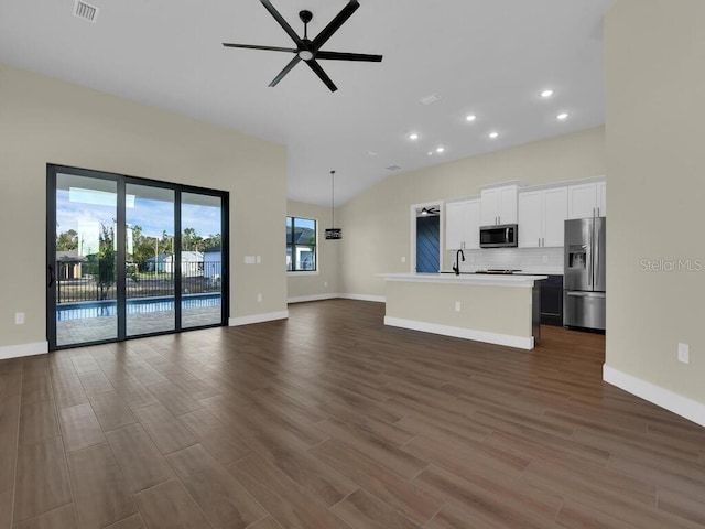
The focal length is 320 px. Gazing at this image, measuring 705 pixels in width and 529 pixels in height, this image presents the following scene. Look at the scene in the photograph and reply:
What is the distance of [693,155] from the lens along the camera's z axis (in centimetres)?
226

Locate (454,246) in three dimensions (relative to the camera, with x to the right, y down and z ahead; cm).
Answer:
(226, -40, 705)

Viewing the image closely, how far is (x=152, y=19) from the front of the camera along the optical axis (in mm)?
3086

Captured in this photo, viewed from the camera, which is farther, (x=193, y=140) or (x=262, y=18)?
(x=193, y=140)

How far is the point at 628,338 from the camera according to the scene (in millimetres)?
2746

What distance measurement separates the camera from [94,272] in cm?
430

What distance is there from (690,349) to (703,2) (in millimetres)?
2408

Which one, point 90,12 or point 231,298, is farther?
point 231,298

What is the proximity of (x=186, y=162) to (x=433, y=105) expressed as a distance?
3.93 metres

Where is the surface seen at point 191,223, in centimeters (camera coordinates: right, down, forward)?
(-263, -67, 518)

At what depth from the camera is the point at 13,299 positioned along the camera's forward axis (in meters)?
3.68

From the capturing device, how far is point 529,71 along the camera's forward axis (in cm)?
396

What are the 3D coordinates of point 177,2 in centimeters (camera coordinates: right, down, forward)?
(-159, -239, 291)

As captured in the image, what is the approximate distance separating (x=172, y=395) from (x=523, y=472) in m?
2.55

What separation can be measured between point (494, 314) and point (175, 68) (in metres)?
5.04

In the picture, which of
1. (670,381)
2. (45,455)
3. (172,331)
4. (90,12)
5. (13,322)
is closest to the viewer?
(45,455)

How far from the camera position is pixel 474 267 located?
22.6 feet

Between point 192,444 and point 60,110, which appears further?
point 60,110

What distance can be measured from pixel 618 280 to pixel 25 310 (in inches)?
248

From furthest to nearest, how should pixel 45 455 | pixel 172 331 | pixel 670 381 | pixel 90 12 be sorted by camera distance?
pixel 172 331 > pixel 90 12 > pixel 670 381 > pixel 45 455

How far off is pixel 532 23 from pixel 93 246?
5.83 m

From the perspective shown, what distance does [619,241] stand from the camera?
9.33ft

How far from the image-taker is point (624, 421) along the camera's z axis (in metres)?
2.18
